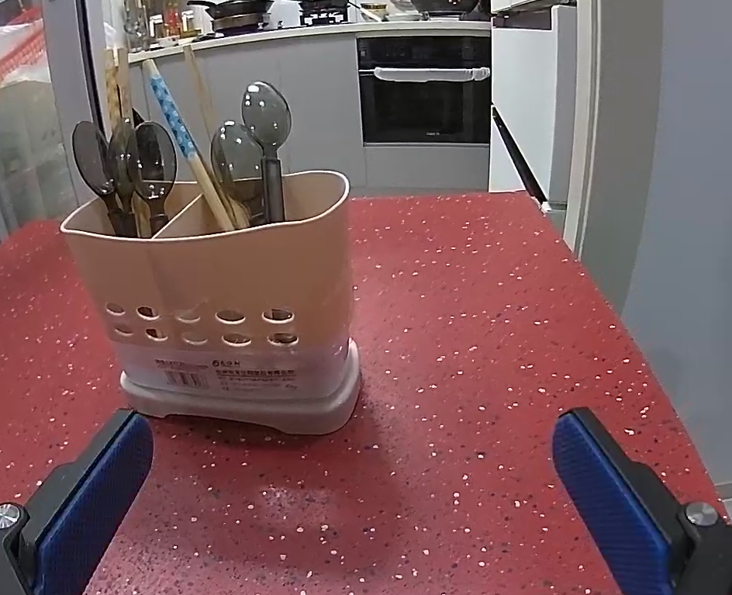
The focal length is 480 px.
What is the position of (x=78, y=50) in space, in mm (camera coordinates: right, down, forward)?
(-394, -337, 504)

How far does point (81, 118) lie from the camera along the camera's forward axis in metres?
0.56

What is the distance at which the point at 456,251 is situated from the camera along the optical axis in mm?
464

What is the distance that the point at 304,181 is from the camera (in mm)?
268

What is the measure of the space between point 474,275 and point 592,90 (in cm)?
22.4

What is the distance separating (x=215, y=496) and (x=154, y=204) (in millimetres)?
177

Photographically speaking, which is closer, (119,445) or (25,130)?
(119,445)

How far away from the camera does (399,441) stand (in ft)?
0.87

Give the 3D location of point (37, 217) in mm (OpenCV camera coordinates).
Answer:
(-637, -150, 759)

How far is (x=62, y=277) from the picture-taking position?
1.528 ft

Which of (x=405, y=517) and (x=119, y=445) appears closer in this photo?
(x=119, y=445)

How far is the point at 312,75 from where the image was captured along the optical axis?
1846mm

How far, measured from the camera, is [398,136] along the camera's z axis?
6.346 feet

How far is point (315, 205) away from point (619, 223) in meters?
0.36

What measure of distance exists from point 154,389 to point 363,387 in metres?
0.13

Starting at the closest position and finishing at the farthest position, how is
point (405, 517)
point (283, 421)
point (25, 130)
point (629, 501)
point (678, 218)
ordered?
point (629, 501) < point (405, 517) < point (283, 421) < point (678, 218) < point (25, 130)

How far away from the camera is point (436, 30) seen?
166.9 cm

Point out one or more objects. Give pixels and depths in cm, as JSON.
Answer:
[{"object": "beige two-compartment utensil holder", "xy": [215, 276], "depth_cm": 21.9}, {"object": "oven", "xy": [425, 91], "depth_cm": 181.4}, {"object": "red speckled table", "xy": [458, 338], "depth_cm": 34.4}]
